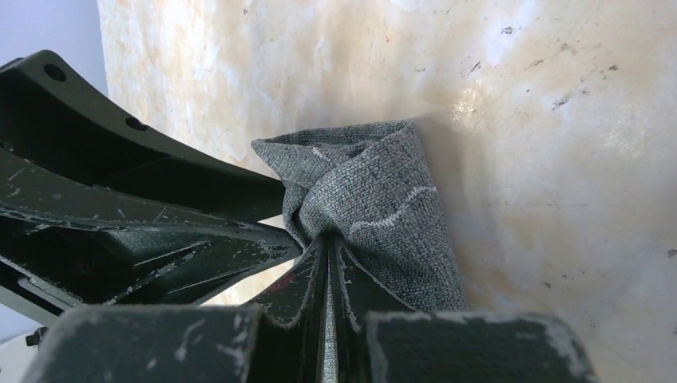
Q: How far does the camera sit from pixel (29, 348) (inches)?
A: 15.6 in.
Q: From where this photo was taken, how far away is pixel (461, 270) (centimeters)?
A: 11.7 cm.
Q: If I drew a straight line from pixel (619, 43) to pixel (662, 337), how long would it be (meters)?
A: 0.068 m.
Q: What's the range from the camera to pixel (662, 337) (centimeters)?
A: 7.9 cm.
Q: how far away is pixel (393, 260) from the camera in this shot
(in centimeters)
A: 11.2 cm.
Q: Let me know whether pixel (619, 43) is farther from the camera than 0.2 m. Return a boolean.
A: False
